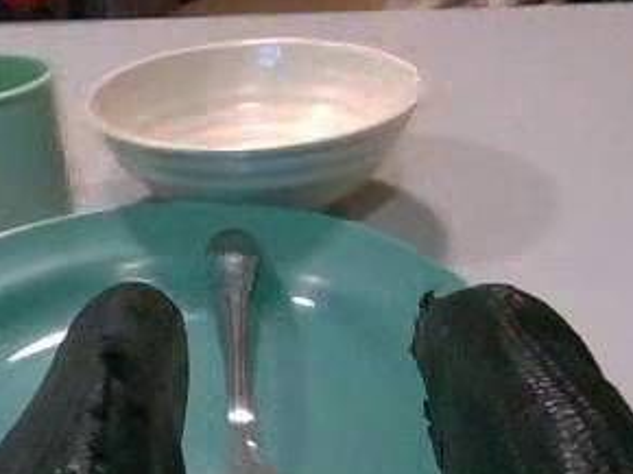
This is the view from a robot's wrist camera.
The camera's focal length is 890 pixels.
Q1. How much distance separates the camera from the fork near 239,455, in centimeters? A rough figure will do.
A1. 26 centimeters.

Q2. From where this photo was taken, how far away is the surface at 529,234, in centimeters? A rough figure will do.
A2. 40 centimeters.

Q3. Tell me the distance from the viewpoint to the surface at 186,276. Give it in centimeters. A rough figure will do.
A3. 34 centimeters.

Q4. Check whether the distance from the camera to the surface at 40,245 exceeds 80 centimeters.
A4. No.

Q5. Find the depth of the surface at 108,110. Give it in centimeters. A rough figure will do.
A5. 42 centimeters.

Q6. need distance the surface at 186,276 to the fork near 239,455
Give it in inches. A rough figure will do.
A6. 4 inches.

